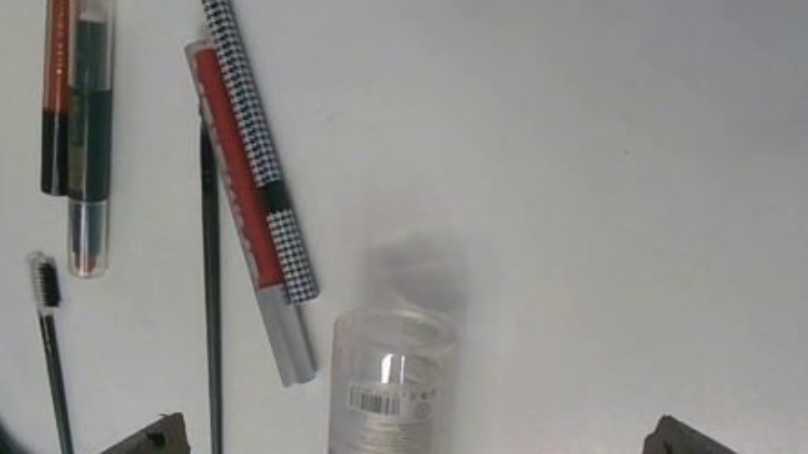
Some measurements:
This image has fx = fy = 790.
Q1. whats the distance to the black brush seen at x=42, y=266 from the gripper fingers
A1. 30.4 cm.

